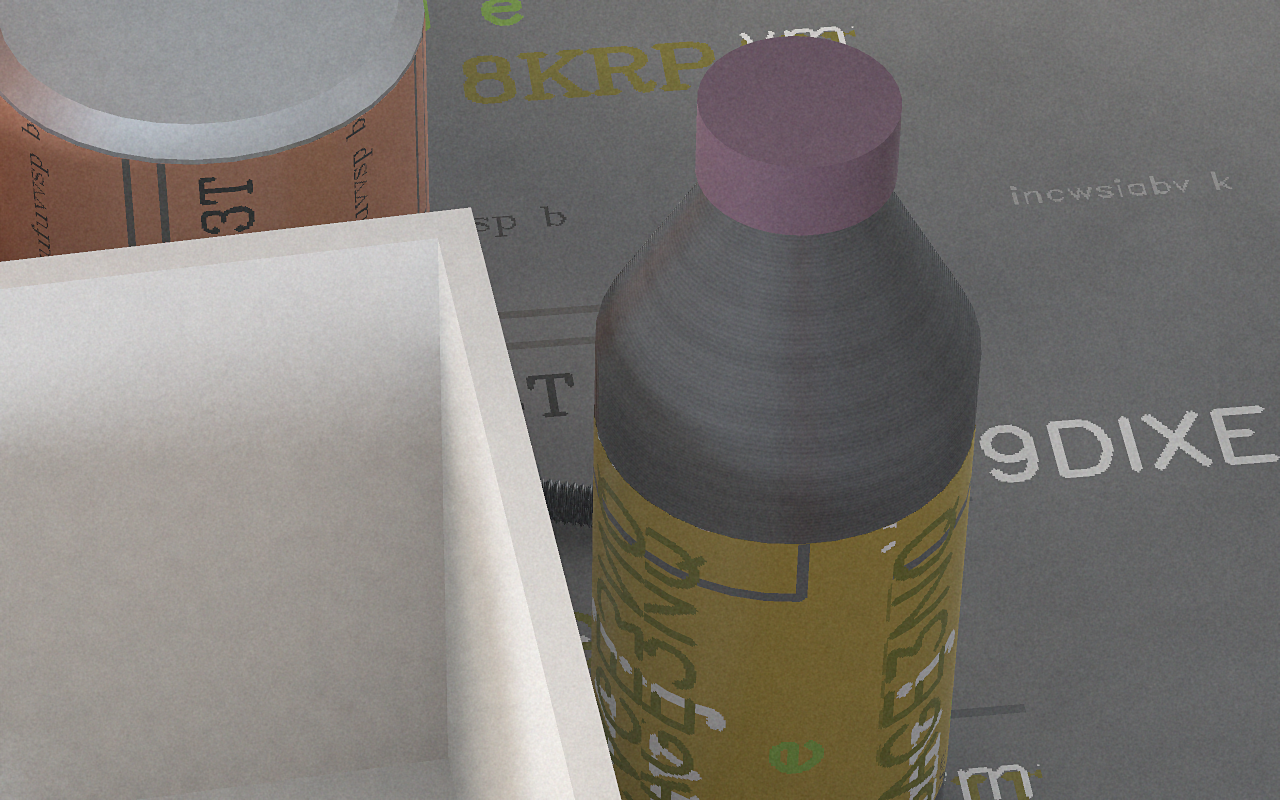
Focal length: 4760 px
Taking the bottle at 783,456 as the reference, how far behind it is point 554,514 in depth? Report lengths in centimeters. Use a full sentence.
=> The additional distance from the camera to point 554,514, beyond the bottle at 783,456, is 13.7 cm.
Find the depth of point 117,496. Report lengths in centimeters. Use a full sentence.
=> The photo places point 117,496 at a depth of 74.8 cm.
Find the depth of point 37,228. Report lengths in centimeters. Use a full sentence.
=> Looking through the camera, point 37,228 is about 78.2 cm away.
How much distance separates the camera from point 190,792? Report lengths in centimeters. Use a full sentence.
=> From the viewpoint of this photo, point 190,792 is 79.7 cm away.
